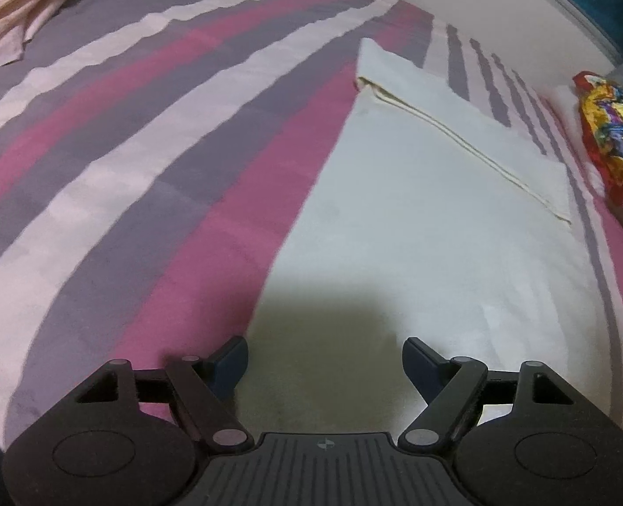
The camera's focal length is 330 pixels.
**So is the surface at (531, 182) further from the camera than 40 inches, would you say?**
No

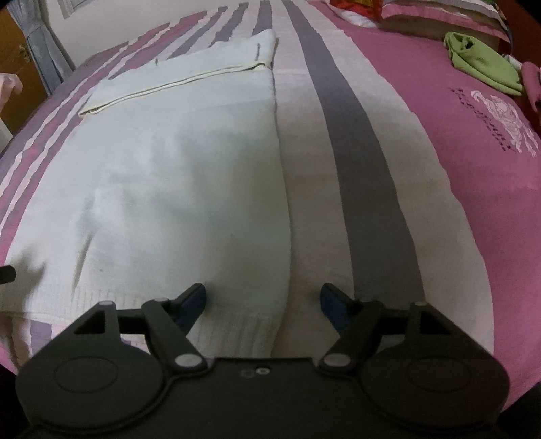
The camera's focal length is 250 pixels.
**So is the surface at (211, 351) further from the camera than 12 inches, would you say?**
No

